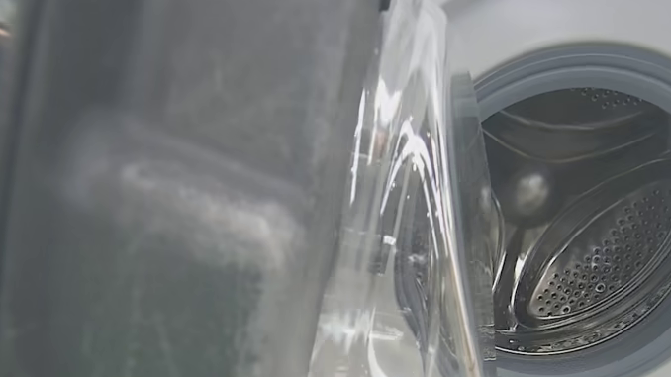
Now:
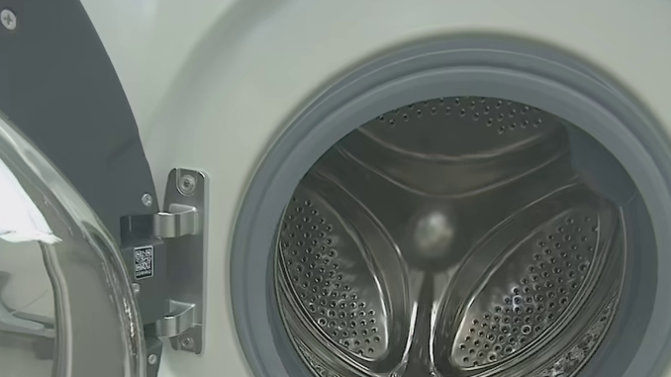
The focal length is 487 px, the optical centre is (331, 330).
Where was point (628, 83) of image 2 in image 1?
out of view
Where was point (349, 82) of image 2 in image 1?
[510, 71]
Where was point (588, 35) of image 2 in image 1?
out of view
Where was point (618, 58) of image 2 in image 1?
out of view
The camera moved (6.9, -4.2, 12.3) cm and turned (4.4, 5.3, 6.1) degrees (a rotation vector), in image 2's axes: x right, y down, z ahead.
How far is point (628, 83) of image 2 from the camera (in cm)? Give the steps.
Same point in image 1: out of view, so can't triangulate
Depth by eye ≈ 25.7 cm
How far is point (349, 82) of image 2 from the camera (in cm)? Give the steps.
Same point in image 1: (510, 71)
Lens distortion: small
Corrected for the turn = (510, 71) rotated by (-4.4, -5.3, -6.1) degrees = (430, 109)
Shift in x = 430 − 349 = 81 px
Pixels from centre = 430 − 331 = 99 px
Depth = (focal length × move right − pixels from centre × move ahead) / shift = (487 × 6.9 − 99 × 12.3) / 81 = (3360.3 − 1217.7) / 81 = 2142.6 / 81 = 26.5 cm
